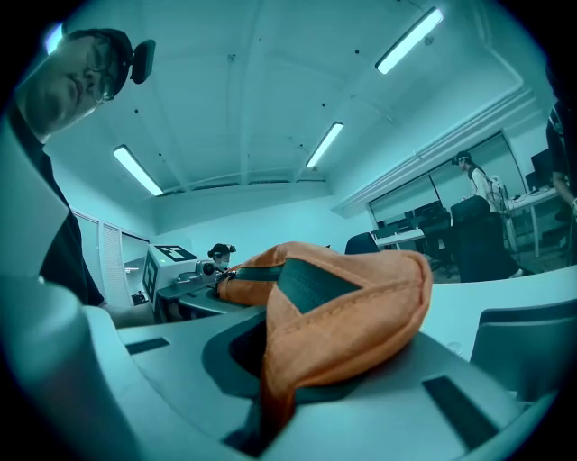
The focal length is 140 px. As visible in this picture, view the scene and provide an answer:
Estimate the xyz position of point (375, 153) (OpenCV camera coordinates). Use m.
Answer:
(1.970, -1.852, 2.605)

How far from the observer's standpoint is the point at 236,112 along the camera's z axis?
5.415 feet

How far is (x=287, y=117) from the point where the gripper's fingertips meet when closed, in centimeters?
288.3

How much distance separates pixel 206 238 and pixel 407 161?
4.397 metres

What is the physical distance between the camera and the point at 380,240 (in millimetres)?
3004

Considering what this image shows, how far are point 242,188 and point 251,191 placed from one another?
27.9 centimetres

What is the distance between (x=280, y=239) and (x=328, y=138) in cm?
235.6

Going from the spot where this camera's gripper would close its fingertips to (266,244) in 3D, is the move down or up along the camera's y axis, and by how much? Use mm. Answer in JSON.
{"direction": "down", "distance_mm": 215}

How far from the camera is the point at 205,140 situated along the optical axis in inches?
77.15

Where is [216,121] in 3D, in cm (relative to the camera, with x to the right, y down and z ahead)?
(-119.9, -182.2, 168.4)

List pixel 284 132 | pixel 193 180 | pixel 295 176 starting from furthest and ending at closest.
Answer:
pixel 295 176 → pixel 193 180 → pixel 284 132

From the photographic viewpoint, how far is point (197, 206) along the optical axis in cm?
295.4

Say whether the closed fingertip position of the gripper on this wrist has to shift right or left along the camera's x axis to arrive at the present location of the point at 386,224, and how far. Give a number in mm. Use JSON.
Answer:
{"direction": "right", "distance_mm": 2620}

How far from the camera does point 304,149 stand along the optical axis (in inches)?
117.66

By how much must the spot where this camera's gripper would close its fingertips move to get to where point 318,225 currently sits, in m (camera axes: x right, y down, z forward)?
(0.777, -0.257, 3.580)

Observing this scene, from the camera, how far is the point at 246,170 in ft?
9.642

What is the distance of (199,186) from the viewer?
3108 millimetres

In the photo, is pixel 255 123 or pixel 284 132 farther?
pixel 284 132

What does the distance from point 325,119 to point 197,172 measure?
9.797ft

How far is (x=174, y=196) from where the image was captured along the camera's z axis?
2.834 meters

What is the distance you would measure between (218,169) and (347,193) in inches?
136.98

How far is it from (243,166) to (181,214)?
6.278 ft

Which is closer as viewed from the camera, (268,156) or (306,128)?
(306,128)

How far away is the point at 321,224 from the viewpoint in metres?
3.720

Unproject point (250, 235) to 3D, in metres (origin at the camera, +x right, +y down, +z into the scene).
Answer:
(-0.940, 0.058, 3.091)

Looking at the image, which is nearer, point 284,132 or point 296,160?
point 284,132

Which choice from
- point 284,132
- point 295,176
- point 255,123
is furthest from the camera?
point 295,176
